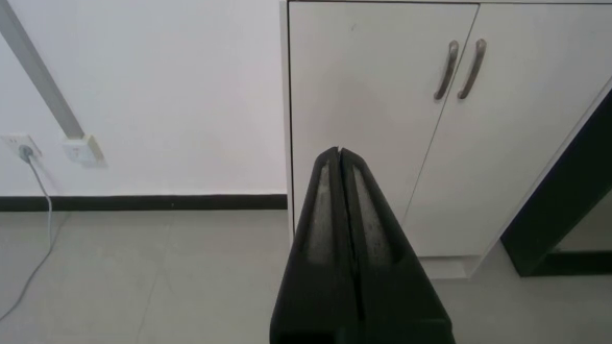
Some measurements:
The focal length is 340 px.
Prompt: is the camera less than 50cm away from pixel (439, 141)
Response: No

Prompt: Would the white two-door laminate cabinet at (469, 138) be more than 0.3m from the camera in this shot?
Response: Yes

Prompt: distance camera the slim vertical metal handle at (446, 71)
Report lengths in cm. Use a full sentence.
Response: The camera is separated from the slim vertical metal handle at (446, 71) by 48.6cm.

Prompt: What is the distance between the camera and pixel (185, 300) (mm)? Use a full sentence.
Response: Pixel (185, 300) has a depth from the camera of 925mm.

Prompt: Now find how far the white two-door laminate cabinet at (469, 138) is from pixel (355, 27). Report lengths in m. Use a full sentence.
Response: Measured in 3D, the distance from pixel (355, 27) to the white two-door laminate cabinet at (469, 138) is 0.299m.

